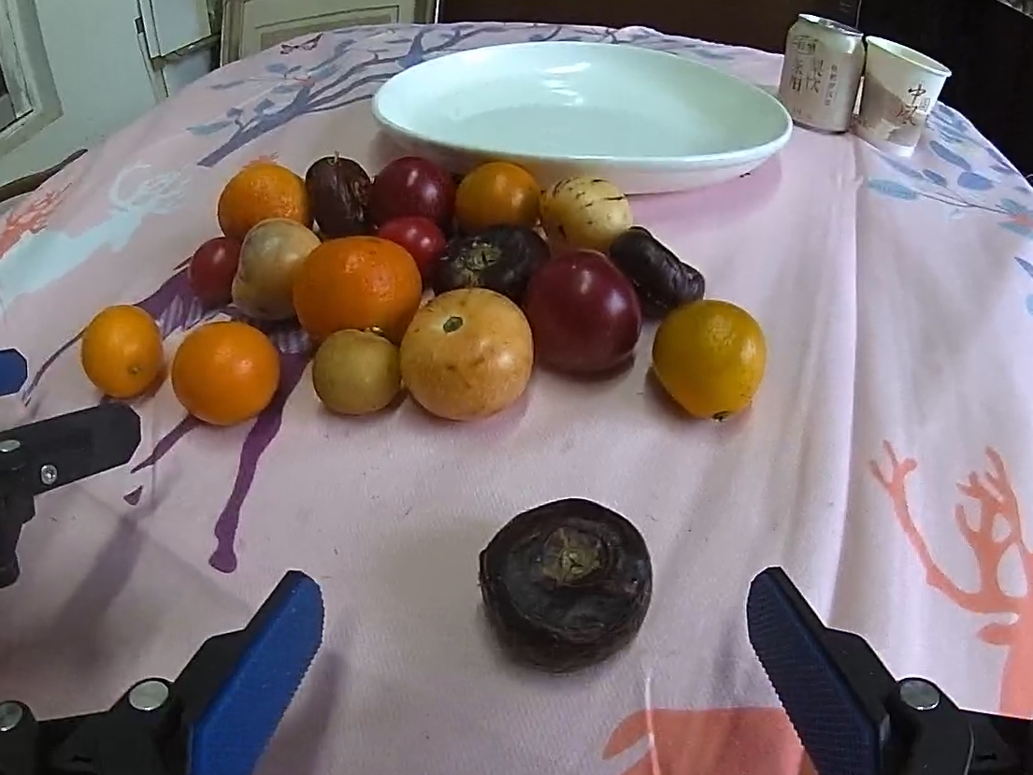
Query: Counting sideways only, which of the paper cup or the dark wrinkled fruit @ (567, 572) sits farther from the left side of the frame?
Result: the paper cup
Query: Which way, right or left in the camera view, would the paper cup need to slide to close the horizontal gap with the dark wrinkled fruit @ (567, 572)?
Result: left
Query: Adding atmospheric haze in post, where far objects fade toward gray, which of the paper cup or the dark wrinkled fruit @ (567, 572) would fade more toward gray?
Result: the paper cup
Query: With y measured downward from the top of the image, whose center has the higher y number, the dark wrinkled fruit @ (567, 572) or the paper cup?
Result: the dark wrinkled fruit
